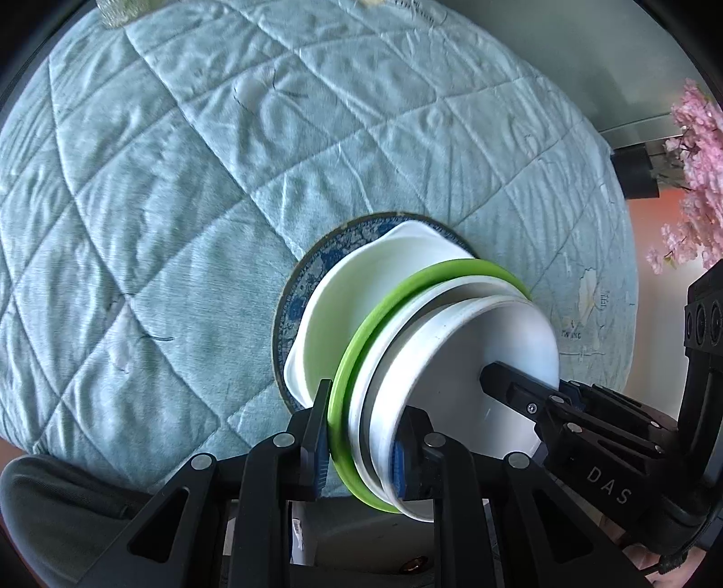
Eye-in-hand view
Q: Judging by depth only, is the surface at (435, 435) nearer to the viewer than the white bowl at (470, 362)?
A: yes
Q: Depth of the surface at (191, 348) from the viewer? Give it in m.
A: about 0.149 m
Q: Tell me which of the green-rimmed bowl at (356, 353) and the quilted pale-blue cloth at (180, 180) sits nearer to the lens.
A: the green-rimmed bowl
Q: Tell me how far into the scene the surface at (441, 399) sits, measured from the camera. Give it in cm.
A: about 13.7 cm
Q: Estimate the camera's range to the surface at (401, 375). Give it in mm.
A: about 82 mm
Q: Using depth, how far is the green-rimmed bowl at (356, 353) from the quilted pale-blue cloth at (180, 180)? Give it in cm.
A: about 15.8 cm
